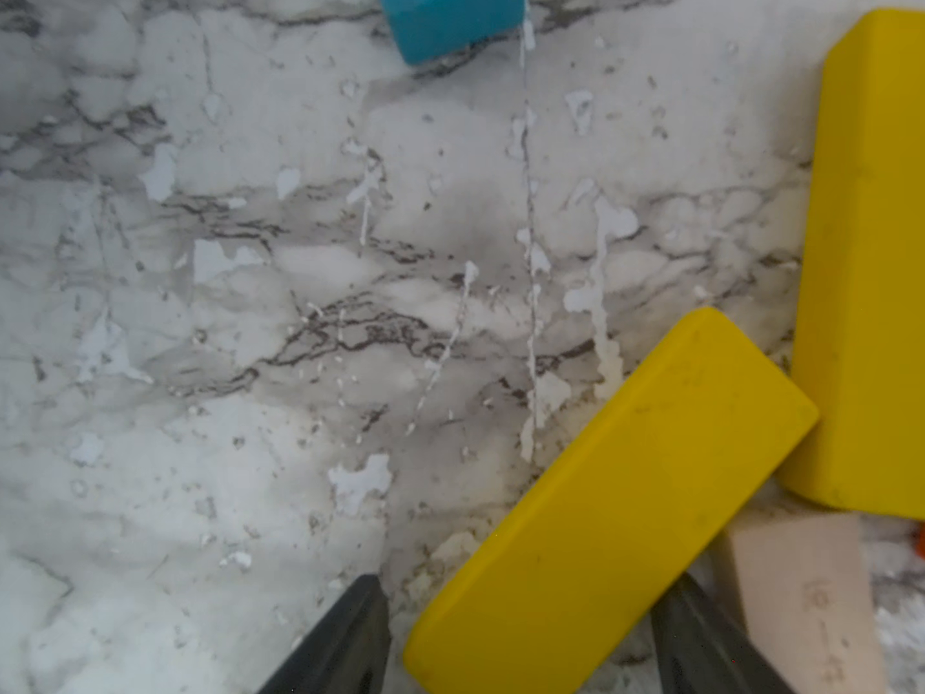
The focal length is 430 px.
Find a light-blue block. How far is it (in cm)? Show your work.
Location: (448, 10)
Opposite edges: (387, 17), (522, 17)
Size in the image = 522 - 387 = 135 px
Actual size: about 3.0 cm
Distance = focal length * actual size / size in the image = 430 * 3.0 / 135 = 9.6 cm
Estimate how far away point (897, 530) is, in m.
0.098
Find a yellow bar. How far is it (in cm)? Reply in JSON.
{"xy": [900, 282], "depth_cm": 8.5}
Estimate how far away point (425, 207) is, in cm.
10.2
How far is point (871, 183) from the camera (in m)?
0.085
